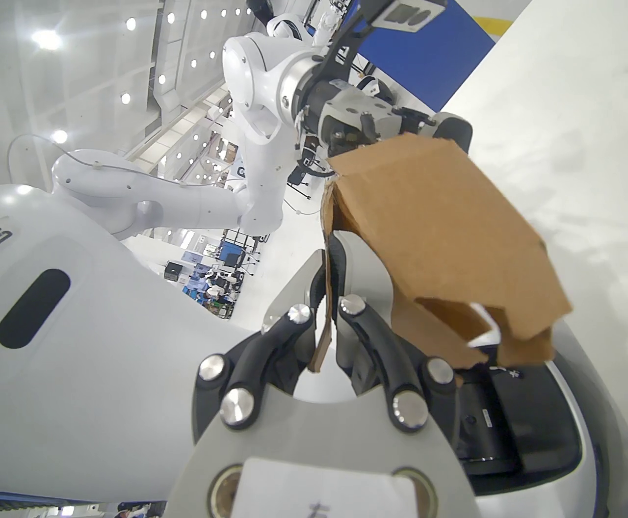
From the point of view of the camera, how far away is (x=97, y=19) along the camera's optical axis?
9.520ft

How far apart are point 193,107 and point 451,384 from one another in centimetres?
707.8

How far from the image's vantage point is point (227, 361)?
7.0 centimetres

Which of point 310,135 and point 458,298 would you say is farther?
point 310,135

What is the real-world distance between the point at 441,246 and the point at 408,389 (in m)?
0.072

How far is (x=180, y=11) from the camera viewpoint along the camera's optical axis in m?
4.075

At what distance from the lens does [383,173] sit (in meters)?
0.134

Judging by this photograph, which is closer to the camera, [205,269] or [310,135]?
[310,135]

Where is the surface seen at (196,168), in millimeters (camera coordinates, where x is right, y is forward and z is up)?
(-3039, 5603, 1916)

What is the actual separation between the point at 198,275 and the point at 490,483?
16.481 feet

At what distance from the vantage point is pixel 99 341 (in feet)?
0.618

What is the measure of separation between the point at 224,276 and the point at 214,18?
568.9 cm

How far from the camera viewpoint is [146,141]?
4.889m

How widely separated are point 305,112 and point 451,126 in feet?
0.447

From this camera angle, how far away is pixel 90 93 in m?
3.390

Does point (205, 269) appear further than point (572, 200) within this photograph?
Yes

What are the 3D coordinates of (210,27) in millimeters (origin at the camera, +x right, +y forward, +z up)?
(-2522, 4937, 4909)

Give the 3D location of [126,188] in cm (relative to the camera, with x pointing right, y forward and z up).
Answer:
(-29.5, 33.7, 8.7)

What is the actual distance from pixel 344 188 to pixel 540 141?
0.390 meters

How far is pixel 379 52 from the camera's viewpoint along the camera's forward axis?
3.547 feet

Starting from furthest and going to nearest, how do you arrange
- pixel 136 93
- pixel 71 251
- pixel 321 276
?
pixel 136 93 → pixel 71 251 → pixel 321 276

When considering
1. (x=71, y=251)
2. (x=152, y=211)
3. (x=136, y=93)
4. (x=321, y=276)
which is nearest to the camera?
(x=321, y=276)

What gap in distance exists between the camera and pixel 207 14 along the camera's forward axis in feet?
15.298
